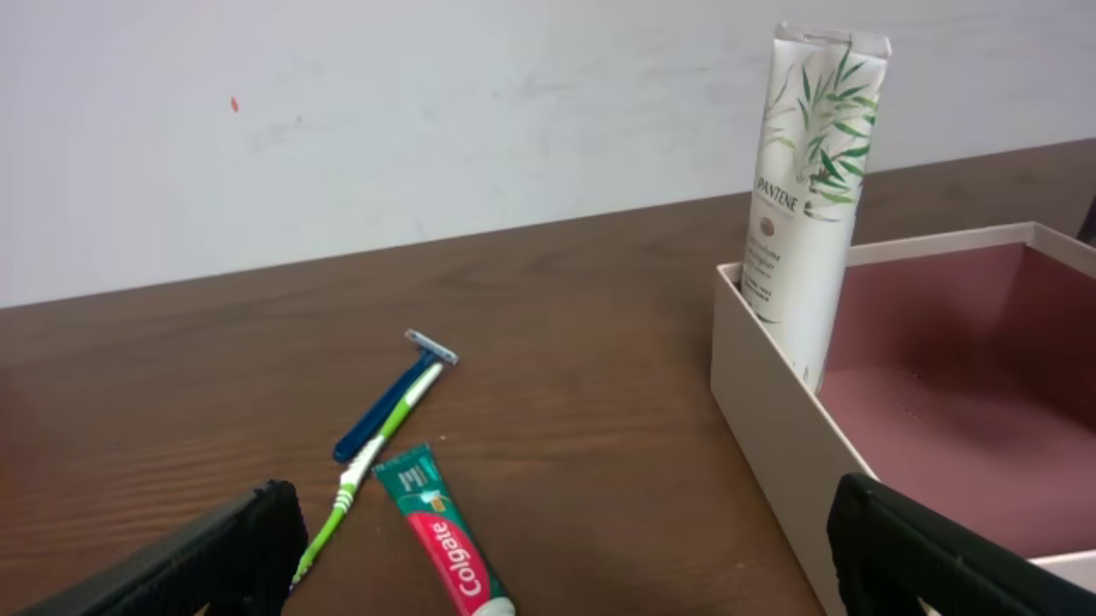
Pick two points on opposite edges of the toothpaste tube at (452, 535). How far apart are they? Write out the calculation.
True span ~ 2.1 cm
Edges: (426, 550), (467, 528)
Apparent span = sqrt((467 - 426)**2 + (550 - 528)**2) = 47 px
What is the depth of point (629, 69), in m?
0.552
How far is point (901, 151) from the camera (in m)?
0.643
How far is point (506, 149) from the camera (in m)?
0.576
